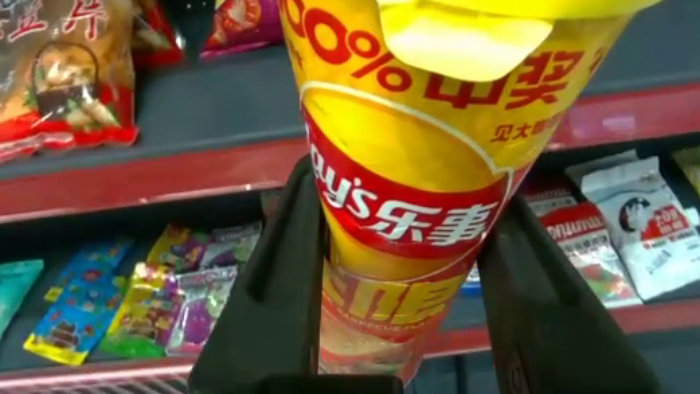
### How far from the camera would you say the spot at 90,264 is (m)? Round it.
about 0.85 metres

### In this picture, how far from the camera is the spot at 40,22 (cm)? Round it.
about 45 centimetres

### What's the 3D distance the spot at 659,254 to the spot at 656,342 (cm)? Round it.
about 46 centimetres

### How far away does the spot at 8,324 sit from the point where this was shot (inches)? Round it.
about 31 inches

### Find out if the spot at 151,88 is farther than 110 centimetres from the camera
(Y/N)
N

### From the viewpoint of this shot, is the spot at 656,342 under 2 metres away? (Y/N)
Y

